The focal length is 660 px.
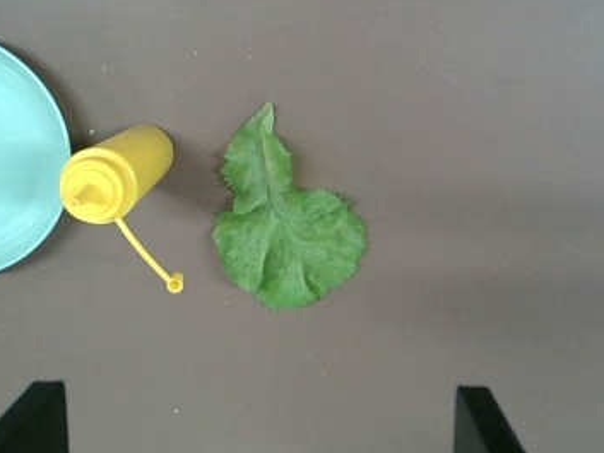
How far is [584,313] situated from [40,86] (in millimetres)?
488

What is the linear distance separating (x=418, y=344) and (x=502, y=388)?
8.8 cm

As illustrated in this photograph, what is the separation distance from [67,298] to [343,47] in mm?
313

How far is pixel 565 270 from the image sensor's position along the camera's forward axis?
0.571 m

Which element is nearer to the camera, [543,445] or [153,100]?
[153,100]

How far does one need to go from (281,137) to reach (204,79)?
0.253 ft

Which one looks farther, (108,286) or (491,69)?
(108,286)

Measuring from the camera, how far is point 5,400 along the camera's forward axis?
23.56 inches

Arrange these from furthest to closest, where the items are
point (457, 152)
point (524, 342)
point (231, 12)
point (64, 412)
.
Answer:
point (524, 342) > point (457, 152) > point (231, 12) > point (64, 412)

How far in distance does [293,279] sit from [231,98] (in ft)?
0.516

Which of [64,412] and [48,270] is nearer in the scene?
[64,412]

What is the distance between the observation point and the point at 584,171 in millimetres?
546

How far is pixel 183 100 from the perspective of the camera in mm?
526

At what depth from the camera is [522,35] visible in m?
0.514

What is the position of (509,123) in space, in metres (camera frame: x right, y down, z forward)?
(0.170, -0.084, 0.534)

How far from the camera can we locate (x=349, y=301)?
0.577 m

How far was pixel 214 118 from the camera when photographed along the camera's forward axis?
531mm

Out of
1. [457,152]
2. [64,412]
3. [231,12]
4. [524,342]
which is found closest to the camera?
[64,412]

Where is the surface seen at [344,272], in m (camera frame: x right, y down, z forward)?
(0.036, 0.038, 0.562)

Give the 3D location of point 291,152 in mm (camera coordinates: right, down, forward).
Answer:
(-8, -61, 540)

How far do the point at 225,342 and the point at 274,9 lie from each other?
28.5 centimetres

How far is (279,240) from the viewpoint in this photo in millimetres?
549

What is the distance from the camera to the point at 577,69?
0.522 m
